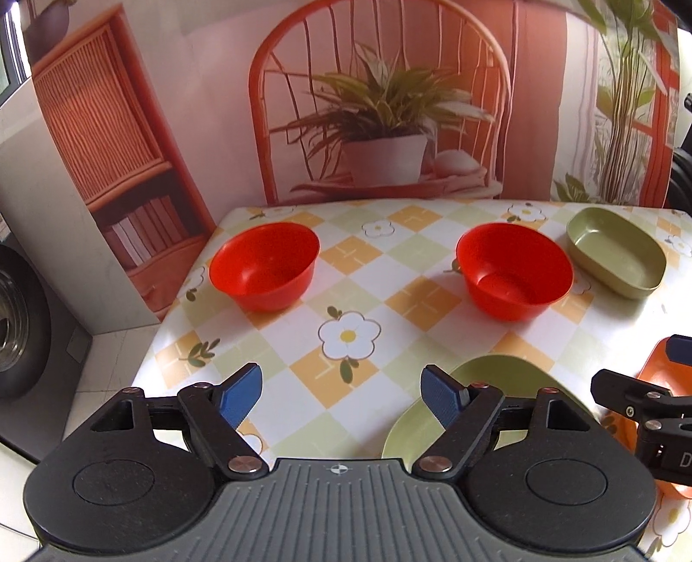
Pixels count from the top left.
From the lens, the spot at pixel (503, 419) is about 0.086m away.
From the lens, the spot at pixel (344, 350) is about 0.287m away.
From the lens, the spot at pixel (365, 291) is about 0.336m away.
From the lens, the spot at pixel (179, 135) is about 0.416m away.
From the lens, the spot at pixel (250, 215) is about 0.502m away.
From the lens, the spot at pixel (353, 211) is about 0.455m away.
